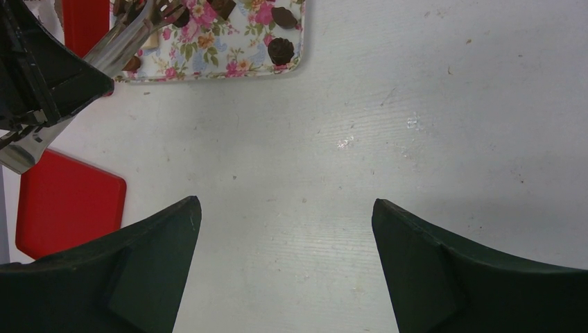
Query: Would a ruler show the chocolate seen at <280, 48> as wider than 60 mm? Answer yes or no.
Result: no
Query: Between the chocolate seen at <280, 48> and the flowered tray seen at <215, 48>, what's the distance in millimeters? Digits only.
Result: 95
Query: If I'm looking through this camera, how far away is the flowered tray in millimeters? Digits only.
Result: 370
